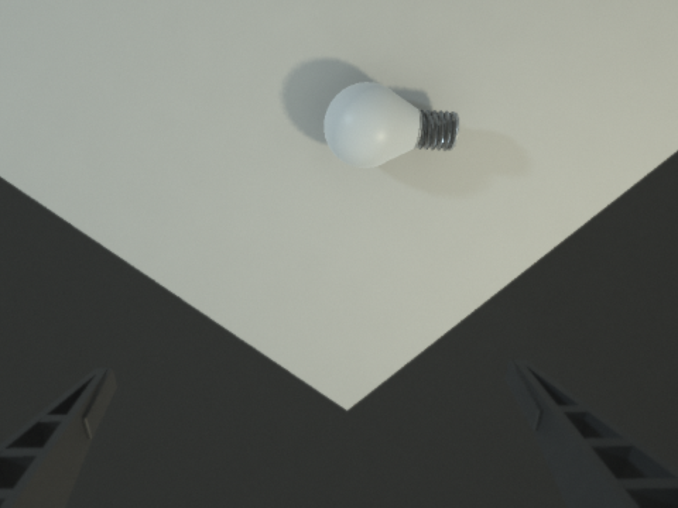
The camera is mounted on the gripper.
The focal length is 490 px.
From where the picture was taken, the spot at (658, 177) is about 117.3 cm away.
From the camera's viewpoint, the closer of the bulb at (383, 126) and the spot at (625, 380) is the bulb at (383, 126).
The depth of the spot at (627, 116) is 36.1 cm.
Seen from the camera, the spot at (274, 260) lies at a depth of 39.7 cm.
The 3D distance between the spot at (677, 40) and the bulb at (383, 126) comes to 20.6 cm.
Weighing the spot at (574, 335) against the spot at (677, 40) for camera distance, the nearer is the spot at (677, 40).
